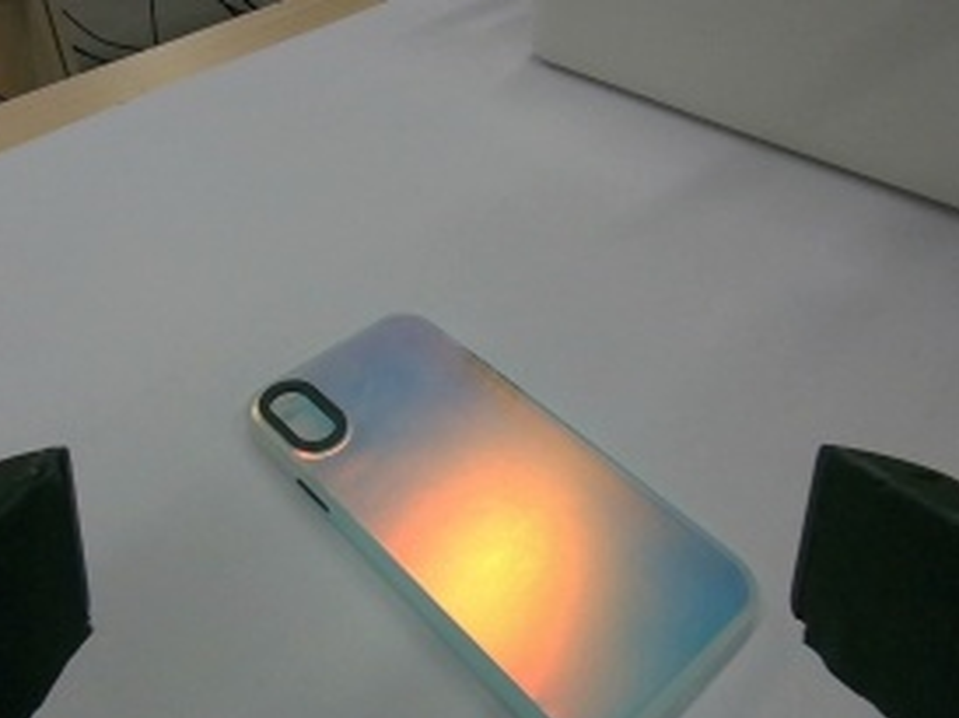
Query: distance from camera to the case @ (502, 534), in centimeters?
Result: 21.8
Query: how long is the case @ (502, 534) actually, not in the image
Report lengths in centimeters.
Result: 15.6
